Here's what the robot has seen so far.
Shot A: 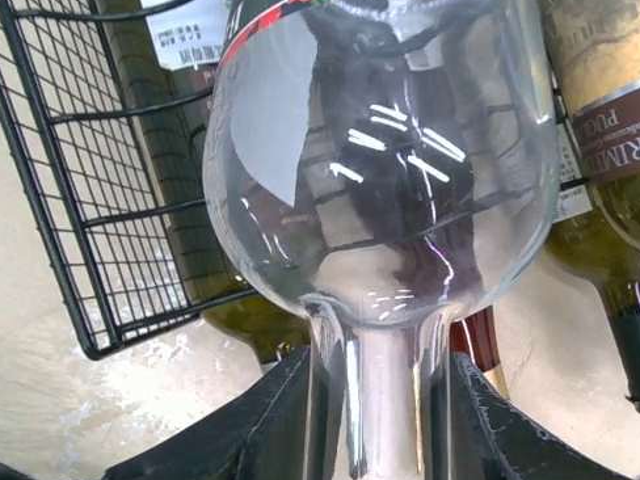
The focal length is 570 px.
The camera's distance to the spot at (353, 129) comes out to 4.9 in.
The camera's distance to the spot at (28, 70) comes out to 9.0 in.
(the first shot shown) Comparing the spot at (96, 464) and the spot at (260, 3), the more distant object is the spot at (96, 464).
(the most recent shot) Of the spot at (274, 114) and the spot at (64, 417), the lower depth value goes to the spot at (274, 114).
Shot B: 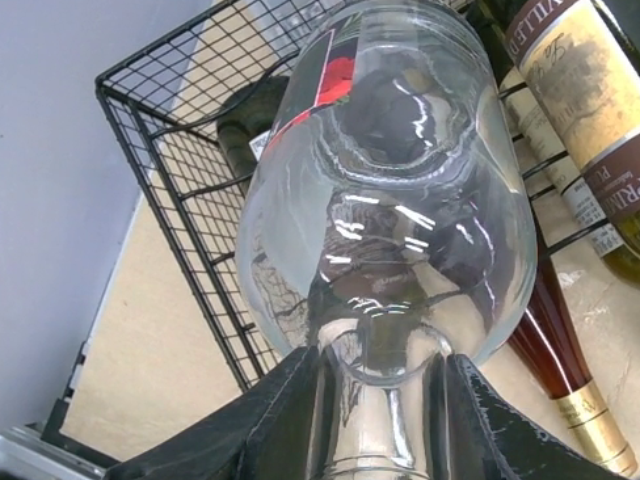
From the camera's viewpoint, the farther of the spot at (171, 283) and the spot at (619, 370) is the spot at (171, 283).
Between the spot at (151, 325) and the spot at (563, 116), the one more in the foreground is the spot at (563, 116).
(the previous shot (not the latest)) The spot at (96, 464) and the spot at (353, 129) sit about 12.0 in from each other.
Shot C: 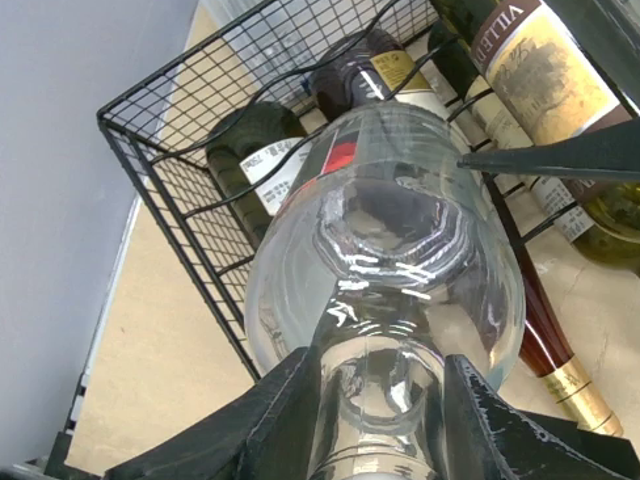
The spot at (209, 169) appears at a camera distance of 18.1 in.
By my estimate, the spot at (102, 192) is 20.0 in from the camera.
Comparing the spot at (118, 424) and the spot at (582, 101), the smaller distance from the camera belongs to the spot at (582, 101).
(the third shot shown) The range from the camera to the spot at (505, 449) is 3.0 in.
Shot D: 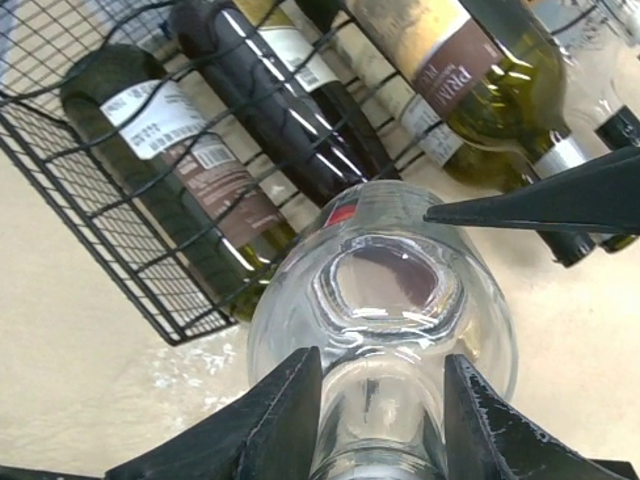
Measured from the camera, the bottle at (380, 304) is 6.4 in away.
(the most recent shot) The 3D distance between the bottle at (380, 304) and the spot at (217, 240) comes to 9.3 in.
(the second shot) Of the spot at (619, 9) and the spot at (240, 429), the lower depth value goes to the spot at (240, 429).
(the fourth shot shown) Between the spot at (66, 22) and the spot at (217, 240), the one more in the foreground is the spot at (217, 240).
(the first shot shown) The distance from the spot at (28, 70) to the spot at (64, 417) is 8.3 in.
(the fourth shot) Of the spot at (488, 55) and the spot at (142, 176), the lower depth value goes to the spot at (488, 55).
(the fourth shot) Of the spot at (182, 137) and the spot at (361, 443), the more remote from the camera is the spot at (182, 137).
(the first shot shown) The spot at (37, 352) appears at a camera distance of 13.9 in.
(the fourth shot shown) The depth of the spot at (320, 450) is 4.8 in.
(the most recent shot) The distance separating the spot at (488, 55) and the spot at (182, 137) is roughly 8.0 in.
